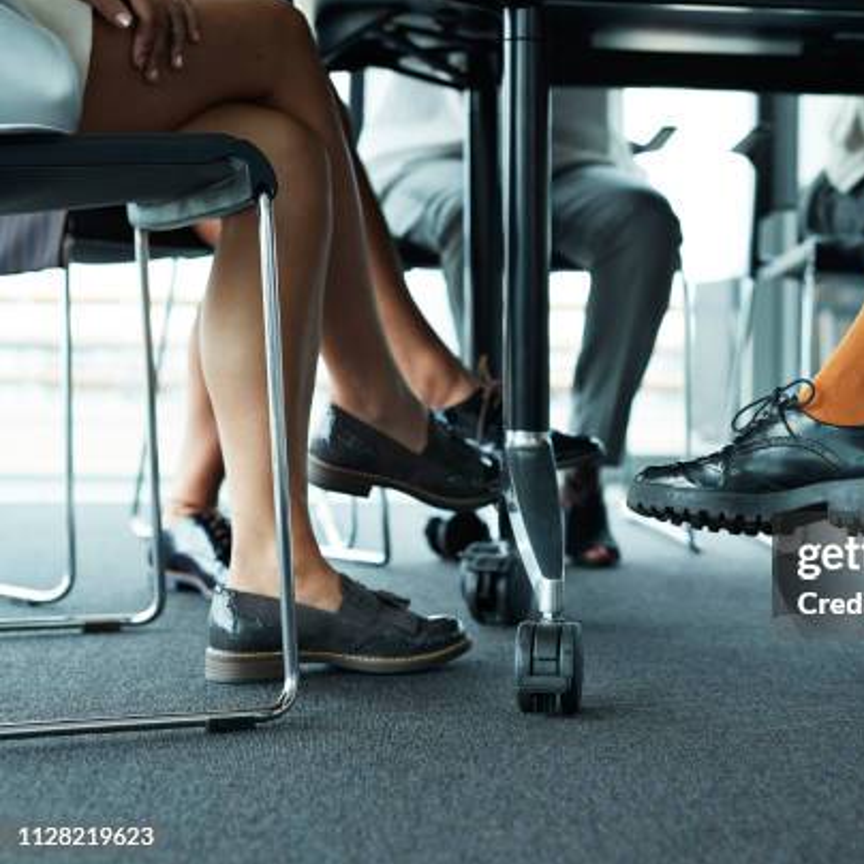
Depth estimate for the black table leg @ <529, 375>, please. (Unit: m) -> 2.13 metres.
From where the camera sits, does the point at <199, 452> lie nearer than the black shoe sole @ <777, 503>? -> No
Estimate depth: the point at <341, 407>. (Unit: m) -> Approximately 2.33 metres.
